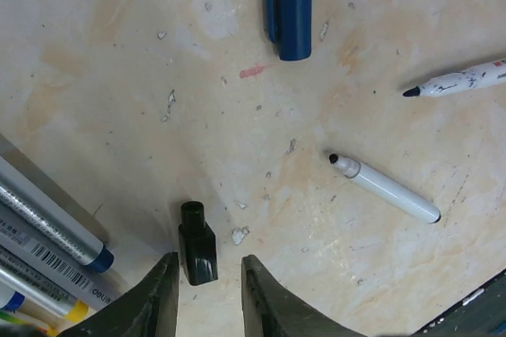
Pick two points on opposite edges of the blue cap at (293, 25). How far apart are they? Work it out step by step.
Physical span ≈ 1.4 cm
Endpoints: (268, 25), (310, 25)
Span in the image = 310 − 268 = 42 px
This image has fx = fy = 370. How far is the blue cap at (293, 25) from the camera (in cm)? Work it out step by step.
Depth = focal length × physical span ÷ span in the image = 370 × 1.4 ÷ 42 = 12.3 cm
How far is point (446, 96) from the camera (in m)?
0.166
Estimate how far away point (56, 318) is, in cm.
15.0
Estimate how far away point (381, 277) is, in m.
0.213
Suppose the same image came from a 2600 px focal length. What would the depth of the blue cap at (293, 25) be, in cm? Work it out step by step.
Depth = focal length × physical span ÷ span in the image = 2600 × 1.4 ÷ 42 = 86.7 cm
